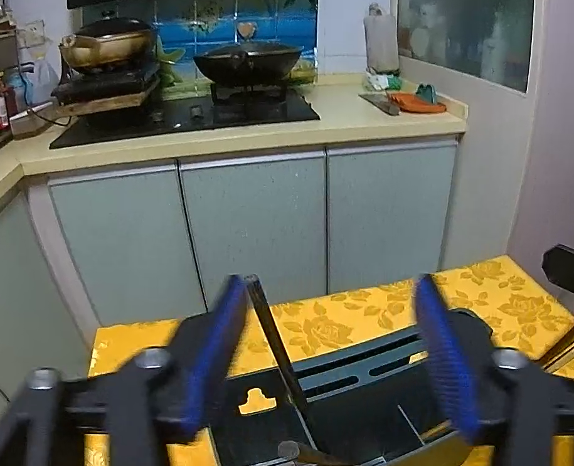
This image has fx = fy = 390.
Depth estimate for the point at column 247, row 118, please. 0.988 meters.
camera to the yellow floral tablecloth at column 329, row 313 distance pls 0.521 meters.
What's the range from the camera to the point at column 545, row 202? 0.793 meters.
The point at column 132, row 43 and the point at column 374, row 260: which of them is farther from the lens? The point at column 374, row 260.
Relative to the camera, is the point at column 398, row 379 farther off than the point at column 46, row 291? No.
